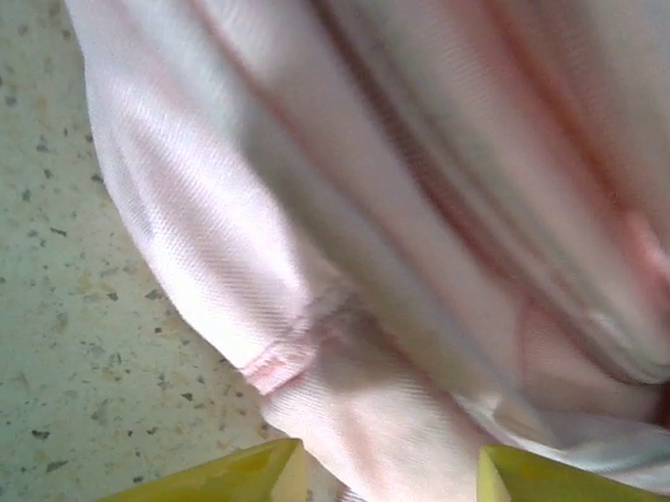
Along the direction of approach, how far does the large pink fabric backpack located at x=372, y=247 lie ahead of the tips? Roughly 0.7 in.
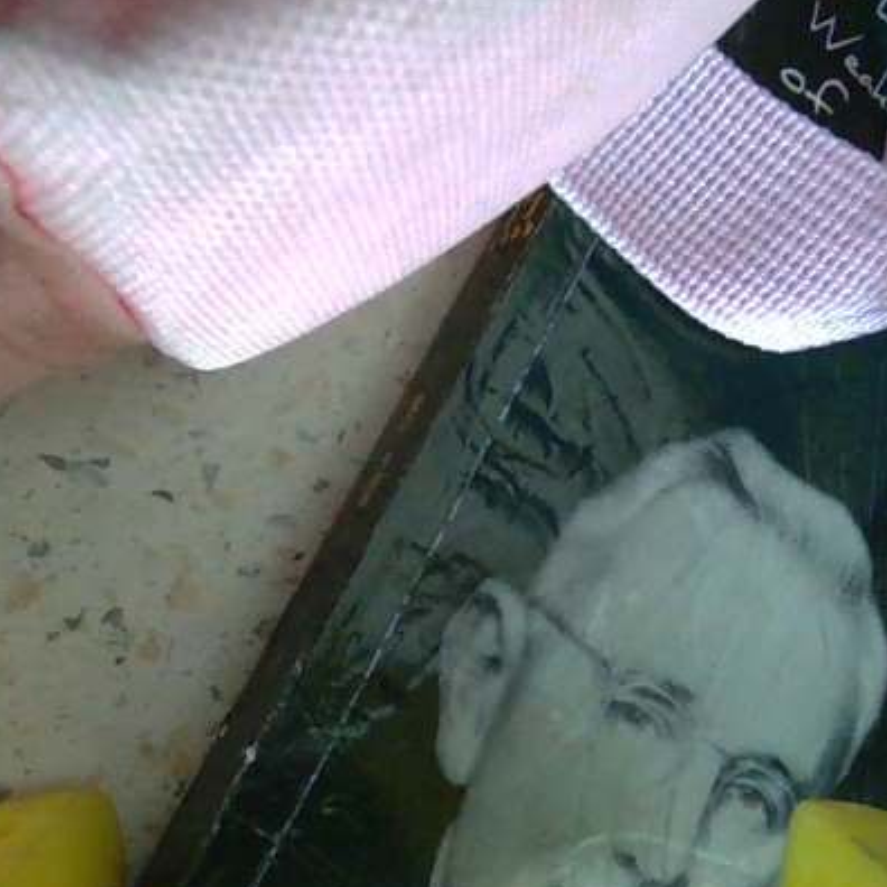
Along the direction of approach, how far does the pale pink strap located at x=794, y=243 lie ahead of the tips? Roughly 1.0 in.
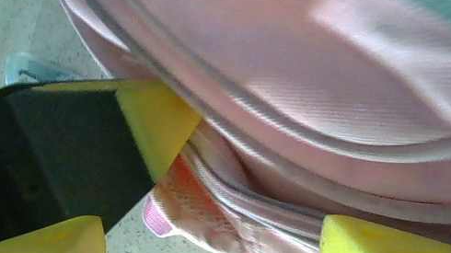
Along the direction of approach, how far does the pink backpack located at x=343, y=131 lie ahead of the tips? Roughly 0.8 in.
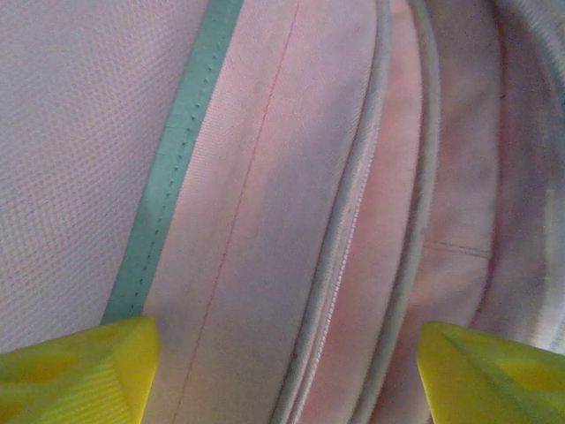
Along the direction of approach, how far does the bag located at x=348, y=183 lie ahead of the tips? Roughly 1.0 in.
